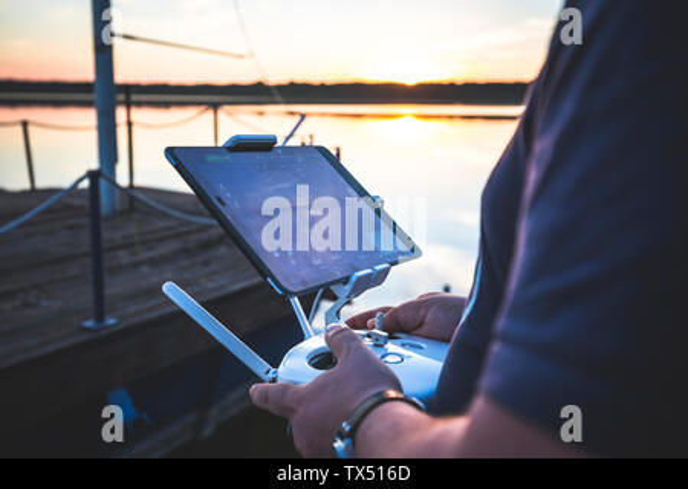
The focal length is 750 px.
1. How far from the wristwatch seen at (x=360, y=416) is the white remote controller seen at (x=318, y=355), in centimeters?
12.4
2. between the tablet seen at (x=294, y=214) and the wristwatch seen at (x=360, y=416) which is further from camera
tablet
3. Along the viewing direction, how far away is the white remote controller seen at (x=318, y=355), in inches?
24.6
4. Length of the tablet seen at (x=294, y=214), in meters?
0.246
